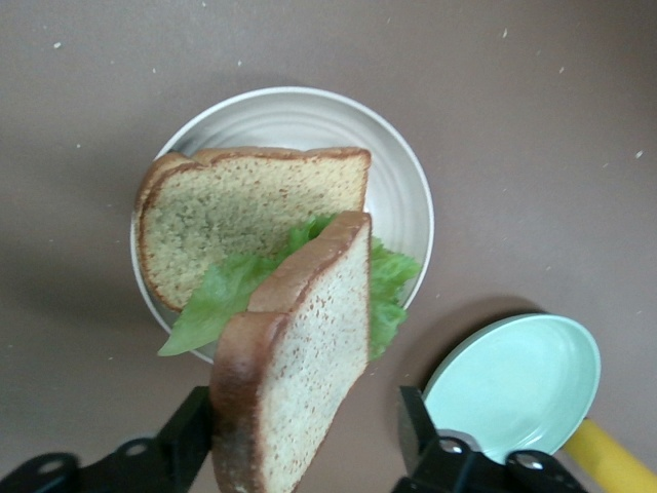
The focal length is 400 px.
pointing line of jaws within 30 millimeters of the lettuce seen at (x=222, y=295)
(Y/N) N.
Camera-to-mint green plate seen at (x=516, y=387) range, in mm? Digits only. 402
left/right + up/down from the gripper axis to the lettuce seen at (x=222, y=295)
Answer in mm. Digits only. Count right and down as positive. -53, -31
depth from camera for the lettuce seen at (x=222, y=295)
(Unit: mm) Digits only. 228
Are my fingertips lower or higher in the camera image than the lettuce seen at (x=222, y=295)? Lower.
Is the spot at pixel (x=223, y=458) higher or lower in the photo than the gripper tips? Lower.
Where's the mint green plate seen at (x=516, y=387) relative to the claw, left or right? right
